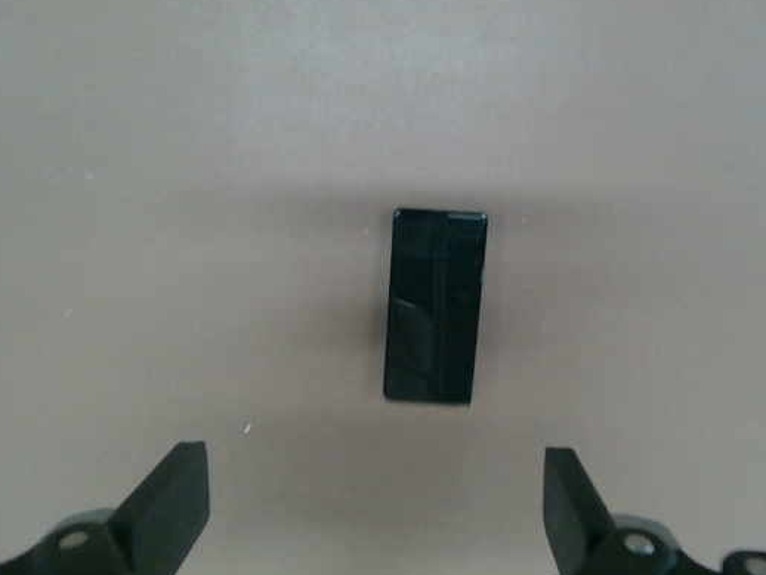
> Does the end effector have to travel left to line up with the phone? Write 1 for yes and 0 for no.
0
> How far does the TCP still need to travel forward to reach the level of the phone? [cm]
It's 28.6 cm.
